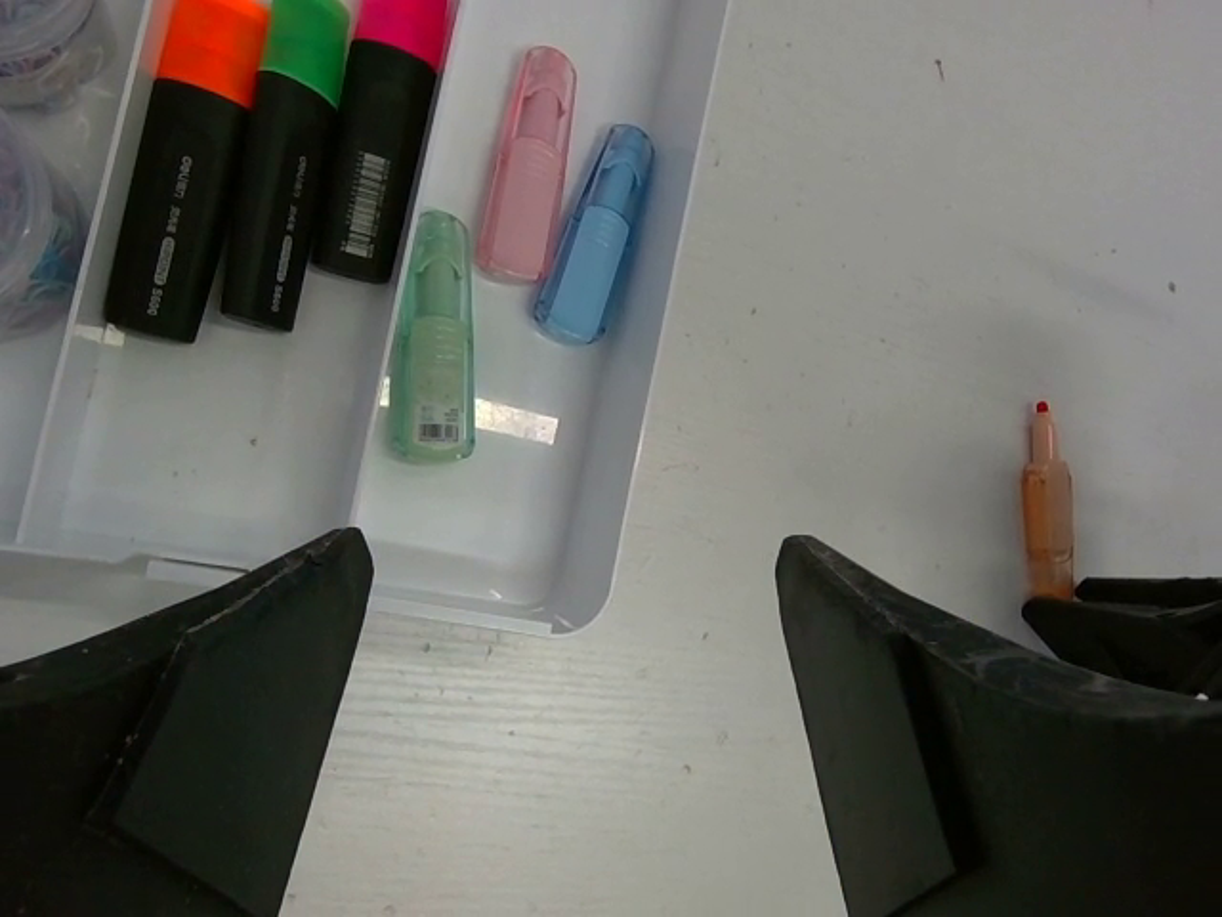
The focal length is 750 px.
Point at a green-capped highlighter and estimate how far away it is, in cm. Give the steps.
Pixel: (434, 342)
Edge pixels: (432, 211), (432, 463)
Apparent span = 463 − 211 = 252 px
Physical span ≈ 8.6 cm
Depth = focal length × physical span / apparent span = 750 × 8.6 / 252 = 25.6 cm
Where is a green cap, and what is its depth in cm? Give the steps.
Pixel: (308, 33)
Edge pixels: (267, 40), (344, 54)
Apparent span = √((344 − 267)² + (54 − 40)²) = 78 px
Physical span ≈ 2.2 cm
Depth = focal length × physical span / apparent span = 750 × 2.2 / 78 = 21.2 cm
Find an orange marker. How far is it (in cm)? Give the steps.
Pixel: (1045, 476)
Edge pixels: (1043, 401), (1051, 596)
Apparent span = √((1051 − 1043)² + (596 − 401)²) = 195 px
Physical span ≈ 10.0 cm
Depth = focal length × physical span / apparent span = 750 × 10.0 / 195 = 38.5 cm
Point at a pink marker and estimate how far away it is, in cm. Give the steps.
Pixel: (516, 249)
Edge pixels: (509, 279), (555, 50)
Apparent span = √((555 − 509)² + (279 − 50)²) = 234 px
Physical span ≈ 8.5 cm
Depth = focal length × physical span / apparent span = 750 × 8.5 / 234 = 27.2 cm
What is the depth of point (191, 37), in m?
0.216
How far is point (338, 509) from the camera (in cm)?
25.0
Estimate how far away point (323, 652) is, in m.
0.129
